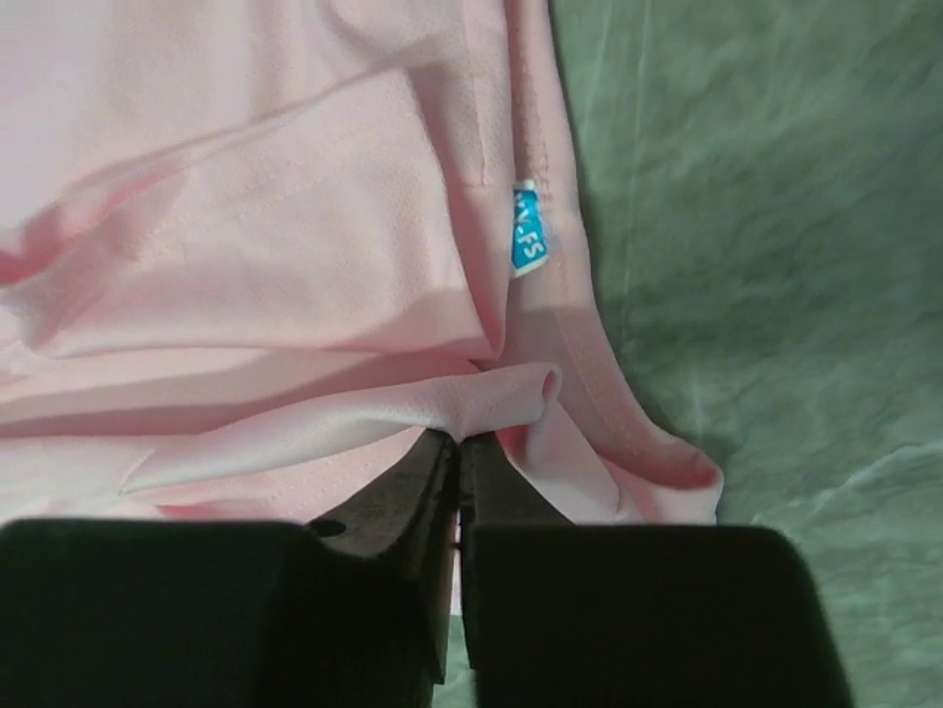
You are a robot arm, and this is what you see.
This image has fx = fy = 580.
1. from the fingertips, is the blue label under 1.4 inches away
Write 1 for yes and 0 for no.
0
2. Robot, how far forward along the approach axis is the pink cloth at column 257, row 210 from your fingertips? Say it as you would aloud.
two inches
